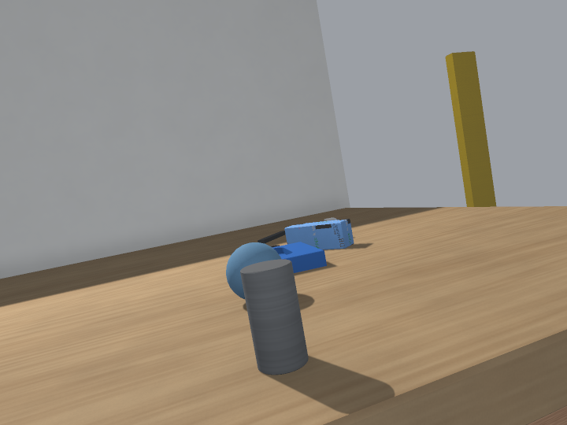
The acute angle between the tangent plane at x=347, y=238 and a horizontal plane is 89 deg.
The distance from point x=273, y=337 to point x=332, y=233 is 271 millimetres.
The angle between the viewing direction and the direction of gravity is 86 deg.
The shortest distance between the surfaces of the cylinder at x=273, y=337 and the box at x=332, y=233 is 245 millimetres.
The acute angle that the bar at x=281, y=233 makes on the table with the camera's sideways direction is 64 deg.
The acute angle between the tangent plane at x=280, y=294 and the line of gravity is 0 deg.
